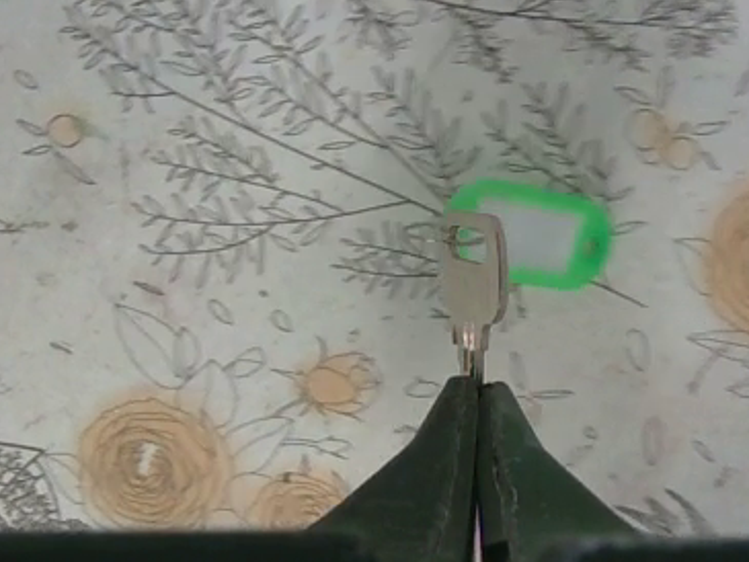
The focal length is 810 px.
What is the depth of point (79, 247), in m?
0.198
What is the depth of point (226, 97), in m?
0.191
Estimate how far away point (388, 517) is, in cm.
8.3
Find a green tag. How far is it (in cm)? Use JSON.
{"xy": [555, 230], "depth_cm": 19.2}
